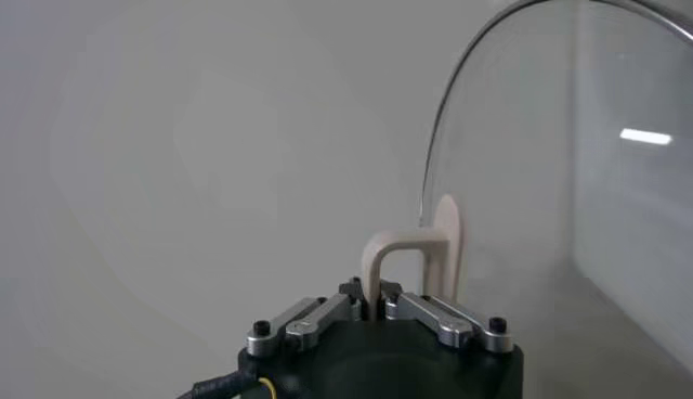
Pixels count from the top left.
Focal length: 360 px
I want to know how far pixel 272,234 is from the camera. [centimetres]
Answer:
64.8
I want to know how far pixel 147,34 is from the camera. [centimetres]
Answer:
60.7
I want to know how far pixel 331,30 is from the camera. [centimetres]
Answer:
56.4
